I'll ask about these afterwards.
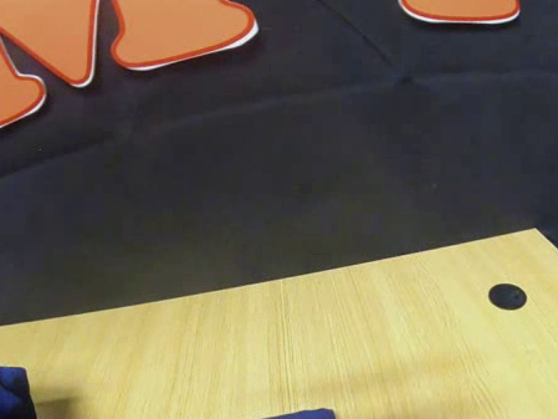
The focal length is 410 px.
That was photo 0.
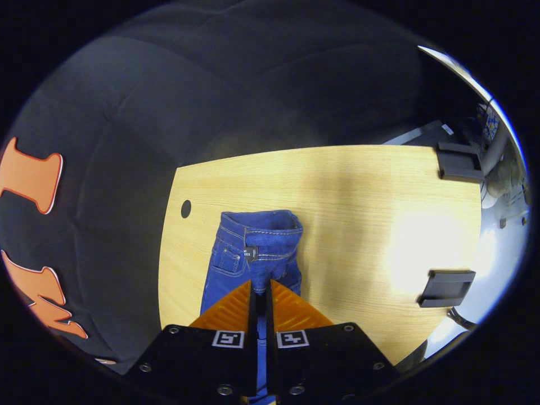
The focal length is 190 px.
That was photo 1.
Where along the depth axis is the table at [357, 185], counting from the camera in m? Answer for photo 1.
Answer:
That's 0.235 meters.
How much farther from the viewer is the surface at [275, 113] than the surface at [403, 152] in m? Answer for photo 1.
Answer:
The gap is 0.481 meters.
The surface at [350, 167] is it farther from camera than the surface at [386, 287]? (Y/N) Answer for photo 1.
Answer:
Y
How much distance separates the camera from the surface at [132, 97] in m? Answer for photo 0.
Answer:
Looks like 0.413 meters.
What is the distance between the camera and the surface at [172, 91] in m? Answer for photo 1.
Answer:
About 0.433 meters from the camera.
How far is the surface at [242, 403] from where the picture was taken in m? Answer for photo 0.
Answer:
The surface at [242, 403] sits about 0.390 meters away.
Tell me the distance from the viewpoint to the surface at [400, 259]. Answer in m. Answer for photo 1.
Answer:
Roughly 0.173 meters from the viewpoint.
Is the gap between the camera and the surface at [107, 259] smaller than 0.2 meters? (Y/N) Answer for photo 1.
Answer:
N
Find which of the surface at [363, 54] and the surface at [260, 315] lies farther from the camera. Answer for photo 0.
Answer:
Farther: the surface at [260, 315]
